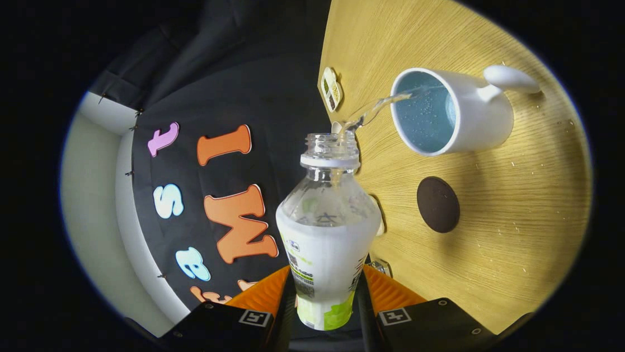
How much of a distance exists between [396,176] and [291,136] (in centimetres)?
55.3

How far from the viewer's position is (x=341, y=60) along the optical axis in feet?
1.344

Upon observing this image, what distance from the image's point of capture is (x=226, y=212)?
0.724 meters

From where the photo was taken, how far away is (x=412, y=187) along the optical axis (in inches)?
11.53

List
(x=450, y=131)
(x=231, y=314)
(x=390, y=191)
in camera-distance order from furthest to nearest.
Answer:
(x=390, y=191), (x=450, y=131), (x=231, y=314)

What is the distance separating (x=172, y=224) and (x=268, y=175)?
0.622 m

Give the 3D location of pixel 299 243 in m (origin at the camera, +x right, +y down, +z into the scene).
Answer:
(-0.007, 0.038, 0.084)

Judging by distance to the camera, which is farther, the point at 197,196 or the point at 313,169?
the point at 197,196

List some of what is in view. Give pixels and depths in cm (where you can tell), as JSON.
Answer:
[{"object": "white mug", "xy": [456, 112]}, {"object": "clear plastic bottle", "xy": [327, 227]}, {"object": "wooden table", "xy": [523, 249]}, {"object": "round dark brown coaster", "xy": [438, 204], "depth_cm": 22.6}]

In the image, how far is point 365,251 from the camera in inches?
3.64

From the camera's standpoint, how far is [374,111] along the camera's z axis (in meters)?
0.350

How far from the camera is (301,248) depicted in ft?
0.280

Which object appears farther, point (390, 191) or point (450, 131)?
point (390, 191)

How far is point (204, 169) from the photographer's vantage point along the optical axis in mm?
757

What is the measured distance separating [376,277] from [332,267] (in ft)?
0.164

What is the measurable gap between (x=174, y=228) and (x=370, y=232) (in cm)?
101.6

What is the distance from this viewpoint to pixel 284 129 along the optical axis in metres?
0.789

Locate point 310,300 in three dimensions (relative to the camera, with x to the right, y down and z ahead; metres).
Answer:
(-0.003, 0.105, 0.106)
